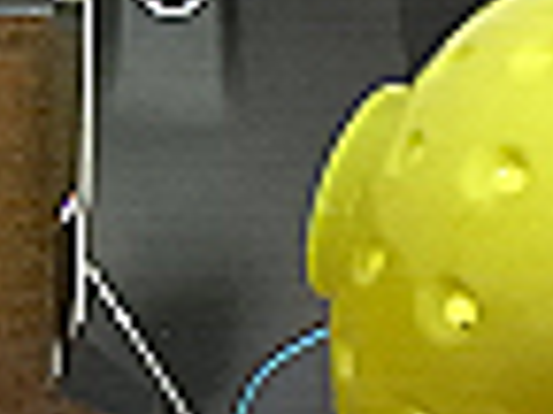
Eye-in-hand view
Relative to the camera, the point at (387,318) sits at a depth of 4 in.
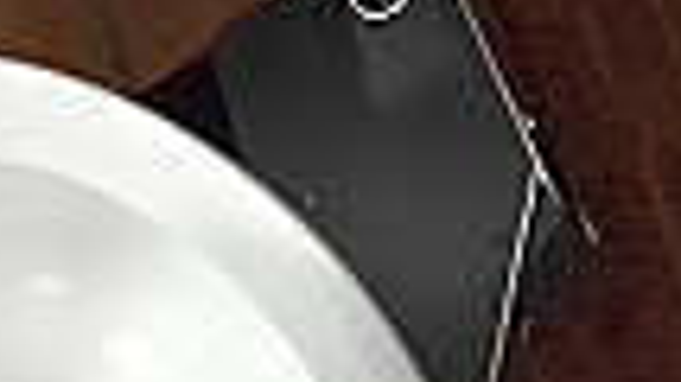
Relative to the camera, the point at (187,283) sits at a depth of 6 in.
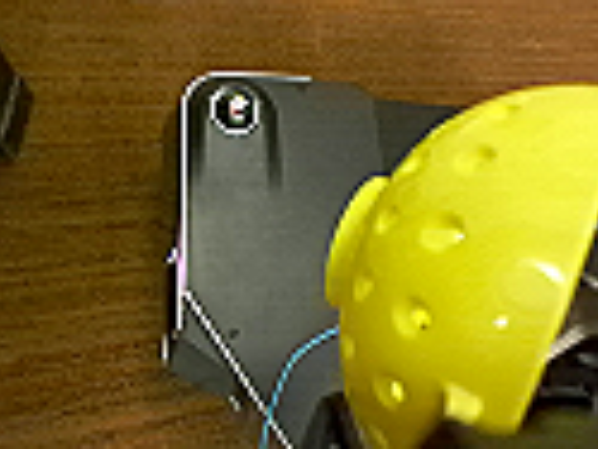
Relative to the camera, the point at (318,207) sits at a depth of 19 in.
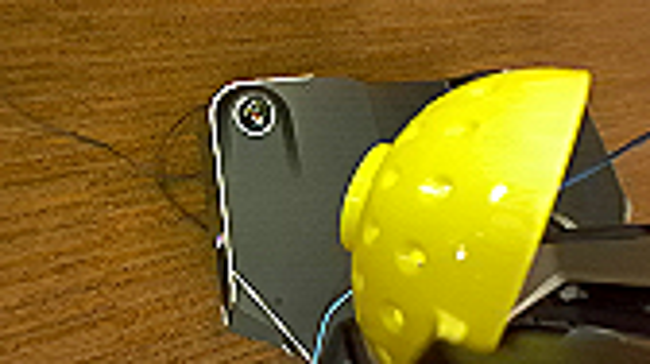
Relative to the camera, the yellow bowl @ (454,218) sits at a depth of 3 in.
